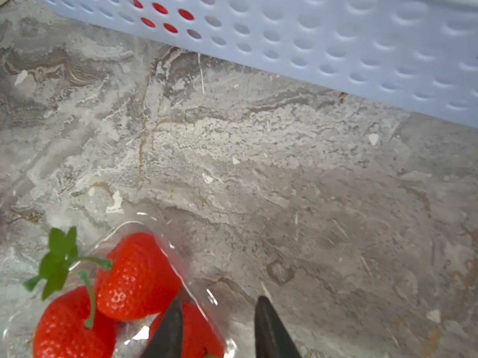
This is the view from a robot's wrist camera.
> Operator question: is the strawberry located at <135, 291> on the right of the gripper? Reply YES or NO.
NO
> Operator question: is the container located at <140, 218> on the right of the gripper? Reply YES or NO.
NO
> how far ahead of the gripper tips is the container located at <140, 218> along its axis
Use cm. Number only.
6.8
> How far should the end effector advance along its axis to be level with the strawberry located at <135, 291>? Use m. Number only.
0.023
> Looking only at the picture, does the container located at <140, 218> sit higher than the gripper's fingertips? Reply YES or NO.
YES
